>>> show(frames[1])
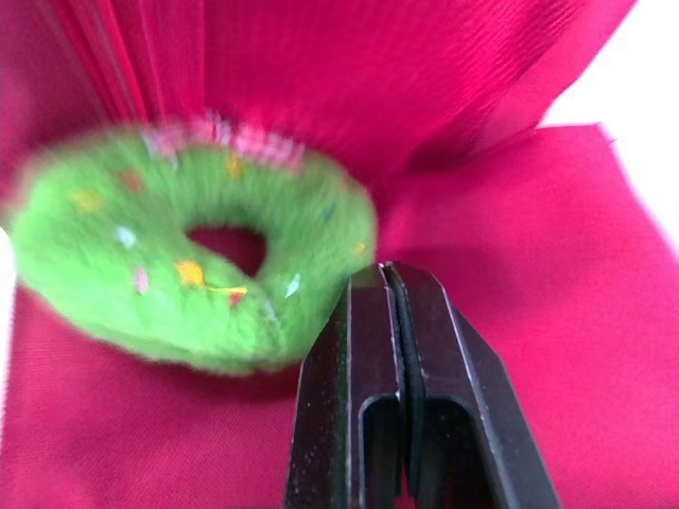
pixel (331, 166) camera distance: 10 cm
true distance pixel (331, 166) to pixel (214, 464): 7 cm
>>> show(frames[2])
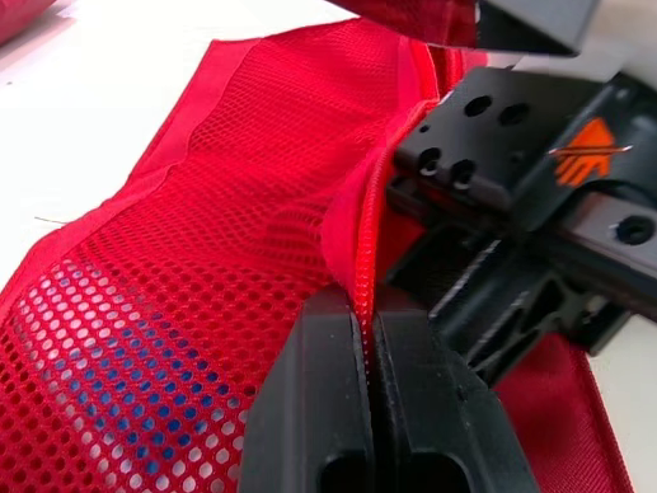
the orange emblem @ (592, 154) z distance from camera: 9 cm
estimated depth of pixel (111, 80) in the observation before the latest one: 9 cm
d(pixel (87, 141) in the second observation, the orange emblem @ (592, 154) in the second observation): 23 cm
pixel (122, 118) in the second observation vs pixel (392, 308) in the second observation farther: Pixel (122, 118) in the second observation
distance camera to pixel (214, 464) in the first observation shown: 8 cm
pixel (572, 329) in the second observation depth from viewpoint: 11 cm
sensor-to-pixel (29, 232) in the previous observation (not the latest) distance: 8 cm
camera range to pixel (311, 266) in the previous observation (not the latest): 9 cm
